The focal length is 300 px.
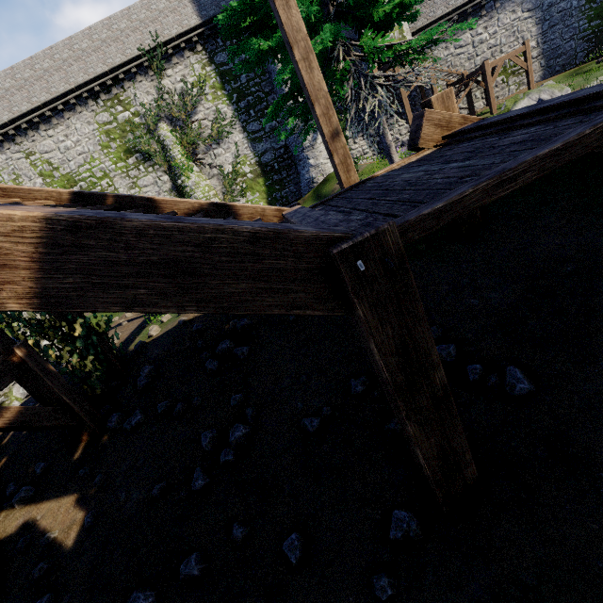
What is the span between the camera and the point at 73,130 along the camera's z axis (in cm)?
2281

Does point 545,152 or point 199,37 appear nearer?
point 545,152

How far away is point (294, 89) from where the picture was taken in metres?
7.95

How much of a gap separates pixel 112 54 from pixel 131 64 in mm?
1229

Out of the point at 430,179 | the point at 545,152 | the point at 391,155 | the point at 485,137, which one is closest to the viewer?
the point at 545,152

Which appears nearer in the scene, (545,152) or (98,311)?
(98,311)

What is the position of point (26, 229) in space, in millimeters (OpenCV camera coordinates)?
(-1331, -349, 1461)

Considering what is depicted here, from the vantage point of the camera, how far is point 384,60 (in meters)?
7.14

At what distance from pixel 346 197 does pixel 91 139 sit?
27.6 m

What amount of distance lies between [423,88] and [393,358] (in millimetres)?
27948

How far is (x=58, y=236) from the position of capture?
4.91 feet

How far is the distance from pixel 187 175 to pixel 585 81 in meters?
26.8

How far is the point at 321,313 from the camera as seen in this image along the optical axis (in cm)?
188

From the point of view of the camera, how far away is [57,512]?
4496 millimetres

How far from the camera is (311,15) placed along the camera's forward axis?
6227mm

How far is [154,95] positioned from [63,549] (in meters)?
28.0

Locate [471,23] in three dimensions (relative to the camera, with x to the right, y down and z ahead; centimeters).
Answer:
(370, -606, 656)

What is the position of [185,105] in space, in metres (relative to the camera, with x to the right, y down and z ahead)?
(-8.96, -15.06, 23.22)

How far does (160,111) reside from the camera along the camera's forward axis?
23062 mm

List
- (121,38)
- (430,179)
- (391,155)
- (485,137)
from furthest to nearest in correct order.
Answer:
(121,38) → (391,155) → (485,137) → (430,179)

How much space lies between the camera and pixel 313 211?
330 centimetres

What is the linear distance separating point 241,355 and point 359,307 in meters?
3.91
